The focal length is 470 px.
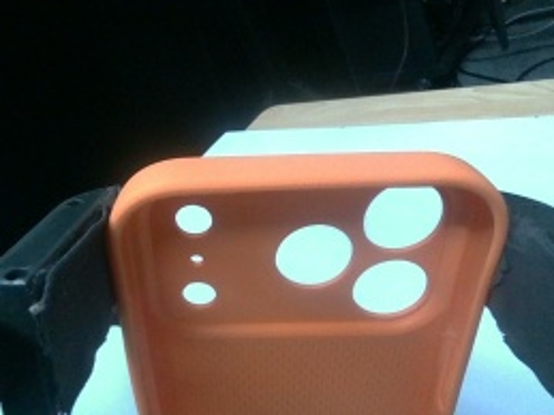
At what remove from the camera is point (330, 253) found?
38.9 cm

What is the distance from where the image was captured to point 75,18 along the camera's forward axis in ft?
3.69

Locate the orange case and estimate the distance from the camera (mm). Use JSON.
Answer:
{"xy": [309, 309], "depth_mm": 98}

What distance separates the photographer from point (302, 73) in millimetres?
1650

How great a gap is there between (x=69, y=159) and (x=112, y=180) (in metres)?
0.13

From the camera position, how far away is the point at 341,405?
11.0 centimetres

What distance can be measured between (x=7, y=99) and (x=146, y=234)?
1133 millimetres

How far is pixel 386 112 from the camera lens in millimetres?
550

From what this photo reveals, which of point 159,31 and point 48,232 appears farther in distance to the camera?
point 159,31

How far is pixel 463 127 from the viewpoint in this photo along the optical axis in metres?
0.45

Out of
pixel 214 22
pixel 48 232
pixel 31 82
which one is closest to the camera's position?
pixel 48 232

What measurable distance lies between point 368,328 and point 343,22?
61.40 inches

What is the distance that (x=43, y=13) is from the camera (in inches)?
41.87

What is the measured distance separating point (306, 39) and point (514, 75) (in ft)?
2.35

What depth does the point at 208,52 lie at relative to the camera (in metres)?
1.47

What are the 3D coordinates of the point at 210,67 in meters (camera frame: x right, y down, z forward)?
(-0.217, -0.457, 1.492)

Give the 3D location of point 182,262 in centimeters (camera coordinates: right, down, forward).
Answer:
(-1.9, 1.1, 9.2)

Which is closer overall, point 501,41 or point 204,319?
point 204,319
